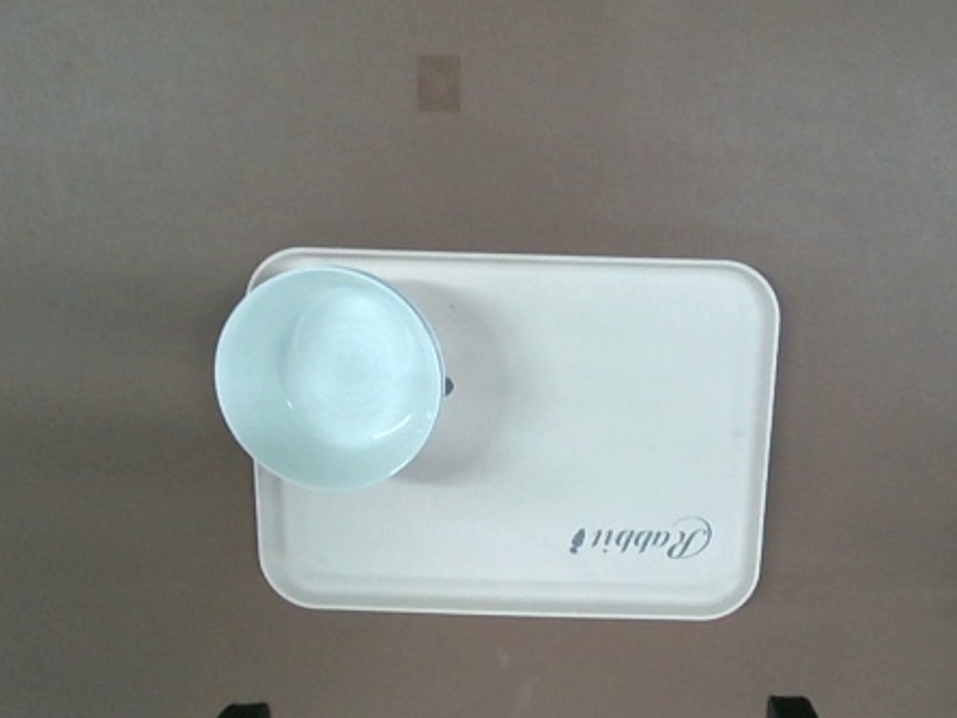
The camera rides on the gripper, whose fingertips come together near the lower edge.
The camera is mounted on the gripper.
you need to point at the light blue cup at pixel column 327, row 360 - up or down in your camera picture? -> up
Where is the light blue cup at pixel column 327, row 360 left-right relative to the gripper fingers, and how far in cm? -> left by 13.1
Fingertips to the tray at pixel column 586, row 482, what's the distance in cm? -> 34.3
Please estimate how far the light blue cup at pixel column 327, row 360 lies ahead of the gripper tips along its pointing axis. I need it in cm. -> 31.2
